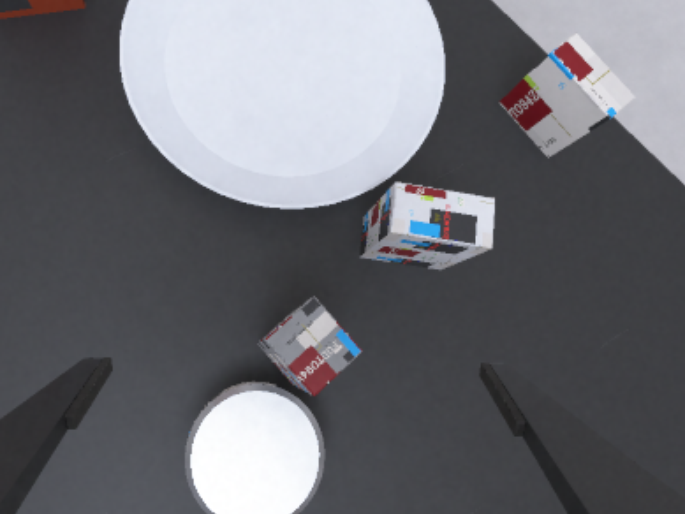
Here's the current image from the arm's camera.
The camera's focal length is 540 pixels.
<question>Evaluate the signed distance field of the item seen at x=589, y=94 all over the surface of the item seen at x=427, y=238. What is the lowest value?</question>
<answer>10.6 cm</answer>
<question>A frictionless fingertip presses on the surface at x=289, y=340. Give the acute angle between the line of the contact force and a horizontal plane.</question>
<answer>90°</answer>
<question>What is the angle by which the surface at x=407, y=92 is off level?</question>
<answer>30°</answer>
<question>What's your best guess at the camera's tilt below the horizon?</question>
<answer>75°</answer>
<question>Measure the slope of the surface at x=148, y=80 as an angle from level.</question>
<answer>33°</answer>
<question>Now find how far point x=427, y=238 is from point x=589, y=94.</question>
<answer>15.7 cm</answer>
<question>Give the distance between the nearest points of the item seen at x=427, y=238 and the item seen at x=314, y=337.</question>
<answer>6.3 cm</answer>
